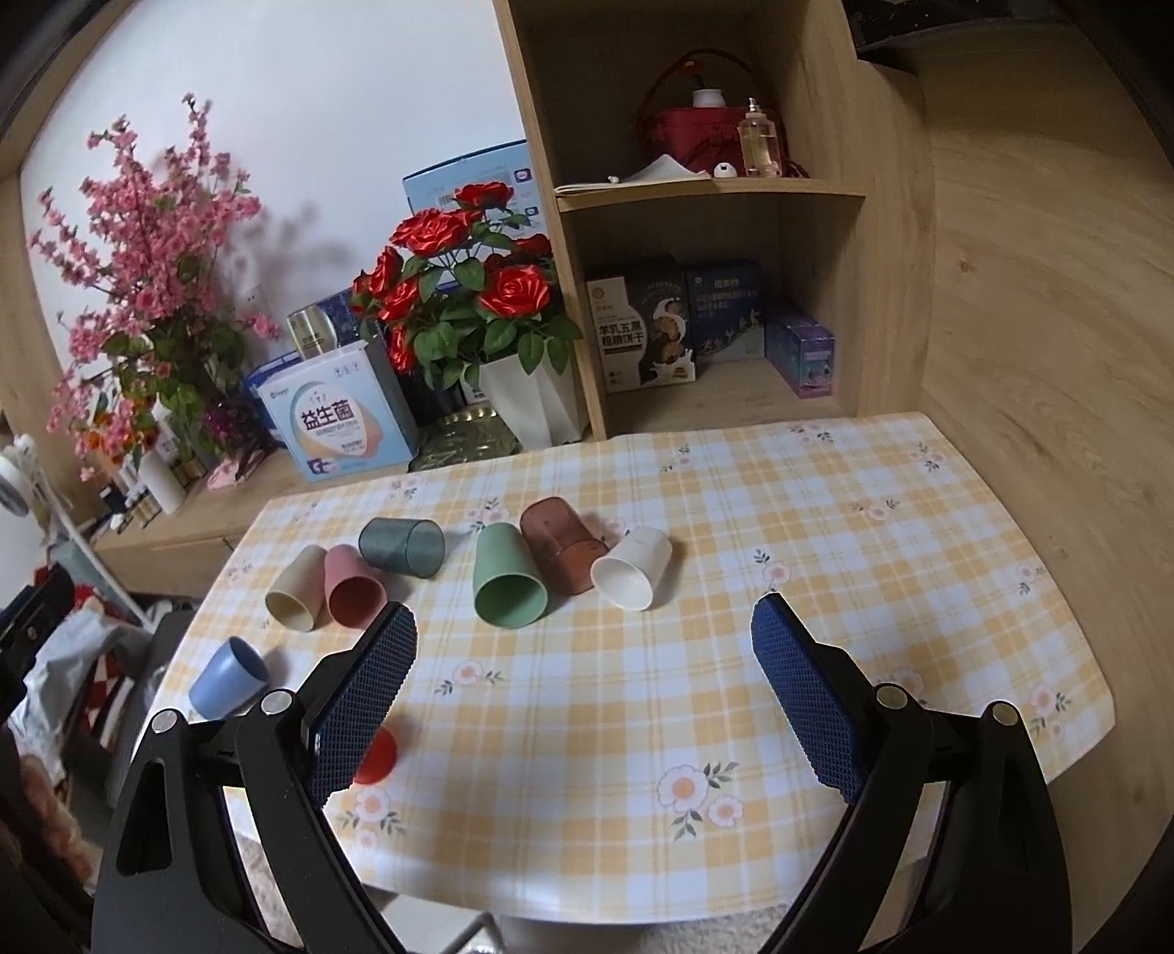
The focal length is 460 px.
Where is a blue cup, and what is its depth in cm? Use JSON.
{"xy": [234, 674], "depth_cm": 37.1}
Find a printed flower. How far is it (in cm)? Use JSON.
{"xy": [682, 787], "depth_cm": 28.8}
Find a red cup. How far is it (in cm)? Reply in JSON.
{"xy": [356, 594], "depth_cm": 50.1}
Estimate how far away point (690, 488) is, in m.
0.564
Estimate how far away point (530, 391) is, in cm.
64.3
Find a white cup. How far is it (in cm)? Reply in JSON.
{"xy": [637, 564], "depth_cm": 40.6}
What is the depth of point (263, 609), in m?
0.529
